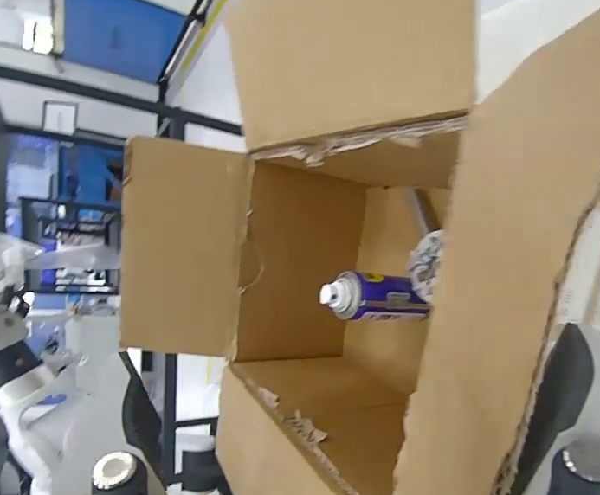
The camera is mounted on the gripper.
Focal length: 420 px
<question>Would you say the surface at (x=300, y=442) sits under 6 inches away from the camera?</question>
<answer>nope</answer>
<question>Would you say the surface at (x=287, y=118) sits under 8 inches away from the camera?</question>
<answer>nope</answer>
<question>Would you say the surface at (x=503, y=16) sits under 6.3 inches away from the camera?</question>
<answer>nope</answer>
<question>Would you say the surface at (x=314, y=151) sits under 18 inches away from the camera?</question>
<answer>yep</answer>
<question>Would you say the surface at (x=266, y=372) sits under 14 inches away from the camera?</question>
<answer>nope</answer>
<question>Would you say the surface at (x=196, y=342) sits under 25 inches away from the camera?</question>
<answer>yep</answer>
